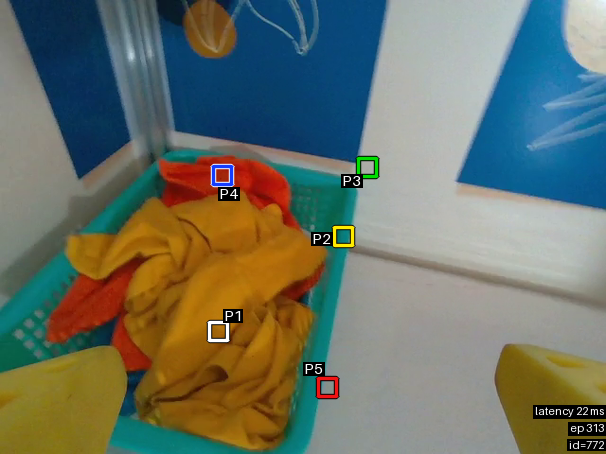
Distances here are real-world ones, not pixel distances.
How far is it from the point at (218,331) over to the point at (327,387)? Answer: 5.4 inches
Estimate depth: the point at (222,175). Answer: 17.9 inches
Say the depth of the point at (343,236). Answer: 15.7 inches
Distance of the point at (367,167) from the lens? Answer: 18.5 inches
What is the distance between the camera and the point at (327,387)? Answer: 14.9 inches
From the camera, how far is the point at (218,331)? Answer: 12.3 inches
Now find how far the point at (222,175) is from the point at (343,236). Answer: 6.6 inches
